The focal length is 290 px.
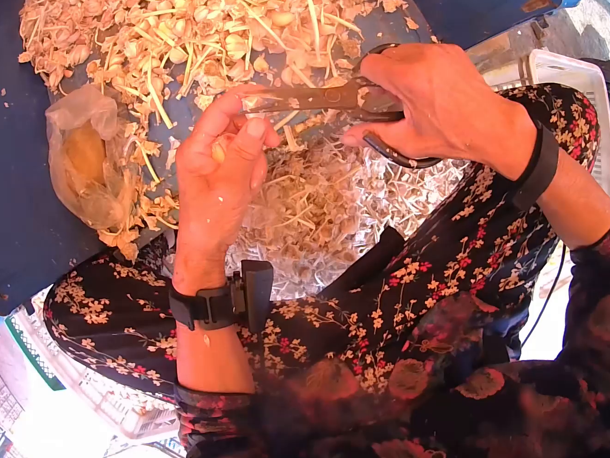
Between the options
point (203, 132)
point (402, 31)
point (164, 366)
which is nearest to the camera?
point (203, 132)

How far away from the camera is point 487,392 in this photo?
16.3 centimetres

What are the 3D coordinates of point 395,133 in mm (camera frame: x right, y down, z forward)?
(68, -71, 198)

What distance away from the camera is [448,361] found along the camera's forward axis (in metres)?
0.24

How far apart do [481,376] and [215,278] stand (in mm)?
240

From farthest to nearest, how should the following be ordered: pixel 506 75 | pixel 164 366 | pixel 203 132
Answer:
pixel 506 75 → pixel 164 366 → pixel 203 132

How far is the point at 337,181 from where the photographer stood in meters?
0.49

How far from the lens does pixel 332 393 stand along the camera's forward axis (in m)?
0.25

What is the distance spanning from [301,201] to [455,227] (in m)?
0.27

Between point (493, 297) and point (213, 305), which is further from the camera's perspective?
point (493, 297)

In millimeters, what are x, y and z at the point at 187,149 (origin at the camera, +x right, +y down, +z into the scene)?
(-88, -57, 192)

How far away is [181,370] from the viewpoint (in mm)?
225

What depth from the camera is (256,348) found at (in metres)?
0.30

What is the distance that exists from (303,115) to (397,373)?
31.6 cm

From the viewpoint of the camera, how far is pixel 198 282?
213 mm

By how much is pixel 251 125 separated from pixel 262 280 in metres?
0.14

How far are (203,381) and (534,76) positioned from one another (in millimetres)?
653

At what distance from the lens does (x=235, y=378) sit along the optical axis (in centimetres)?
24.2

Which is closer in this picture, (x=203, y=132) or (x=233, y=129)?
(x=203, y=132)

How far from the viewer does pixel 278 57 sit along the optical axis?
1.079 ft

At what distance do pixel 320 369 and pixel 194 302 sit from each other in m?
0.15

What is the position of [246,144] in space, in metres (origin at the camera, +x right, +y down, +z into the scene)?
(-0.044, -0.062, 0.201)

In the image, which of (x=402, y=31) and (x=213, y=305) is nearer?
(x=213, y=305)
